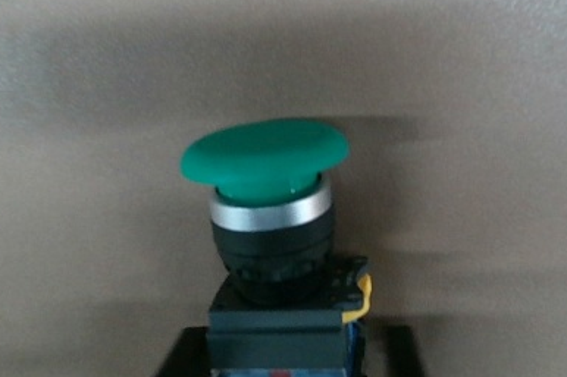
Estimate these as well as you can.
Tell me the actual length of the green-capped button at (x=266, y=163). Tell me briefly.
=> Estimated 37 millimetres.
